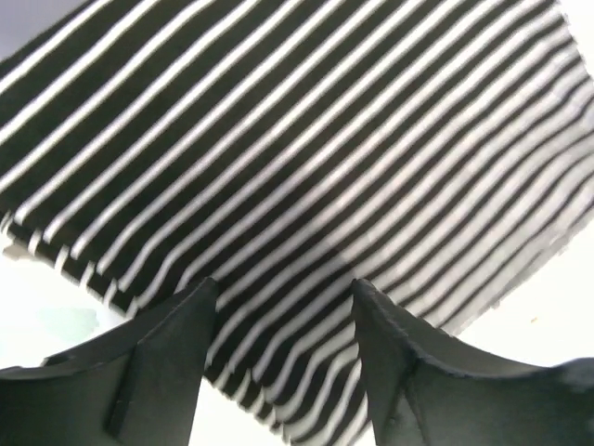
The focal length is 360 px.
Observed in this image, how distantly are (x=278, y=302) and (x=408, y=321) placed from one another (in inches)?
2.72

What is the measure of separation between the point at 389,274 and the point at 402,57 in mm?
88

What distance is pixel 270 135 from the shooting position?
13.5cm

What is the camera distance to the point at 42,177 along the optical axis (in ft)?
0.414

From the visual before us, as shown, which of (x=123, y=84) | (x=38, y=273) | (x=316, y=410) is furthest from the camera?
(x=316, y=410)

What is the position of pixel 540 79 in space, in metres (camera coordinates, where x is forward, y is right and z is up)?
(0.146, 0.097, 0.060)

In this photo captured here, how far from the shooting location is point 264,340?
156 millimetres

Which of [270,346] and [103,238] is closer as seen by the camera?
[103,238]

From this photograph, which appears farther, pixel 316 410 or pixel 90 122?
pixel 316 410

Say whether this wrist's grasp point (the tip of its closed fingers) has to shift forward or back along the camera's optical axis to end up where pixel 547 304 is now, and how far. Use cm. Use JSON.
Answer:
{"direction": "forward", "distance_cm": 4.8}

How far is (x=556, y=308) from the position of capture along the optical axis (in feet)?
0.649

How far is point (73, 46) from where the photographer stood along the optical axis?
0.119m

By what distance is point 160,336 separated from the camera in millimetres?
87

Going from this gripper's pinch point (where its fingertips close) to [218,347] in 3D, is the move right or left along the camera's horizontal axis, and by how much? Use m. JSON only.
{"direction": "left", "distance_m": 0.027}

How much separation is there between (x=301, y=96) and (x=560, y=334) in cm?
19.2

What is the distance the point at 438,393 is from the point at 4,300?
0.167m

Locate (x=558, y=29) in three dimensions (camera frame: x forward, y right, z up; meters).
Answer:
(0.143, 0.102, 0.079)

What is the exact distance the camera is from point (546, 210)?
0.521 feet

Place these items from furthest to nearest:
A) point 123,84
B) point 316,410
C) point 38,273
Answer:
point 316,410
point 38,273
point 123,84

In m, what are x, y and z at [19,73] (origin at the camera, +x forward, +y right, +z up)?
(0.119, -0.094, 0.051)

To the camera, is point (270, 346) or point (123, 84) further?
point (270, 346)

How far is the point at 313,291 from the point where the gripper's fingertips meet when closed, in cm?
1.5

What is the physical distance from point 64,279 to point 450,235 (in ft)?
0.535

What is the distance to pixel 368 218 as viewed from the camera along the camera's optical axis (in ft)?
0.491

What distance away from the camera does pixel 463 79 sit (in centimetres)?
14.2

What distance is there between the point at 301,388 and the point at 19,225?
5.11 inches

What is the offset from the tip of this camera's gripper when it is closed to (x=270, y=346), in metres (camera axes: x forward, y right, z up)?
(0.010, -0.006, -0.028)
